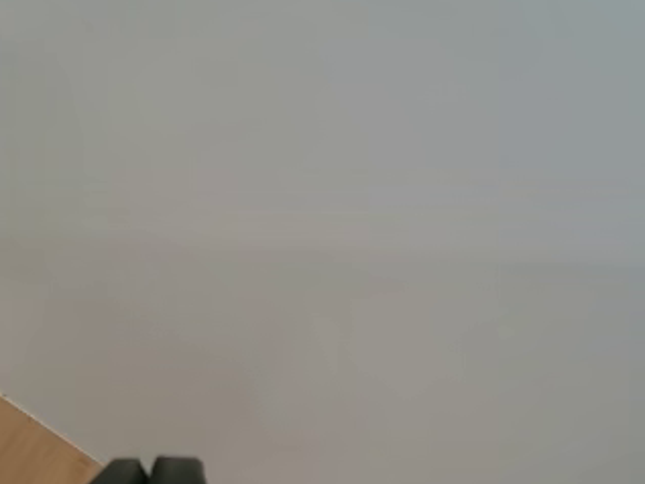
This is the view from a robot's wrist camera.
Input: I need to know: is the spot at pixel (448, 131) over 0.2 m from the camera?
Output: Yes.
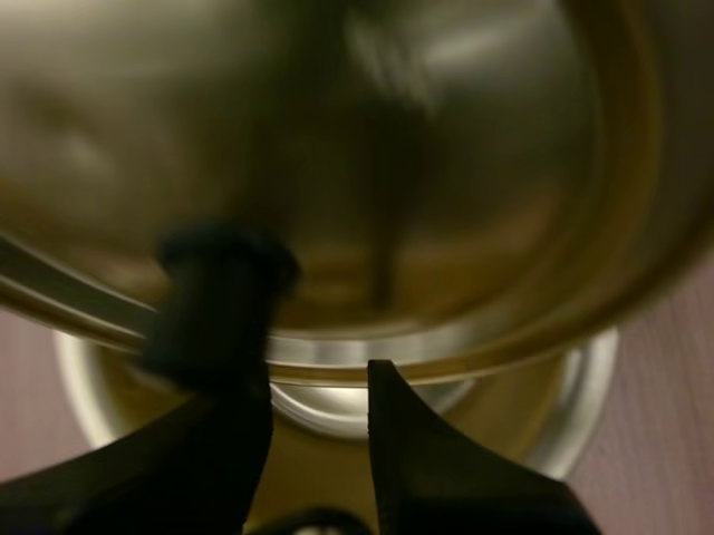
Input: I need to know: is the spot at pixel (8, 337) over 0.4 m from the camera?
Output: No.
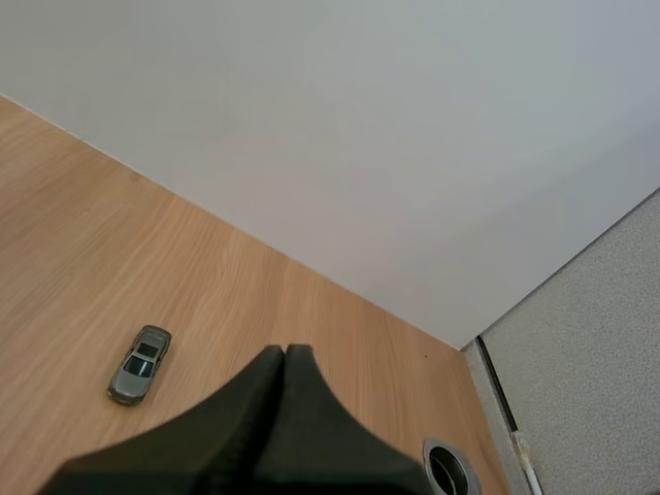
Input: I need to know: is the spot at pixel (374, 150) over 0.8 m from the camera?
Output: No.
